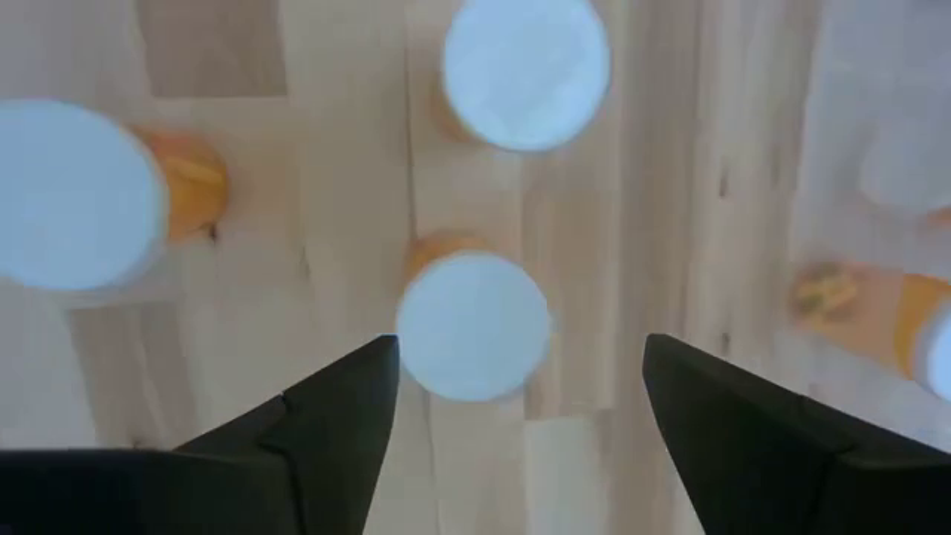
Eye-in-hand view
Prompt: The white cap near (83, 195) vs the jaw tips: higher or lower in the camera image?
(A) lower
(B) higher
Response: (B) higher

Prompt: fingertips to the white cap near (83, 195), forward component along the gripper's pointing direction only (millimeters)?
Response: 17 mm

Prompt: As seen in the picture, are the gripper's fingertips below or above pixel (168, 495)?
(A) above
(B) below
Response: (A) above

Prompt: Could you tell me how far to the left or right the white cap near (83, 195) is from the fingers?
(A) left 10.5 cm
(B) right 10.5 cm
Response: (A) left 10.5 cm

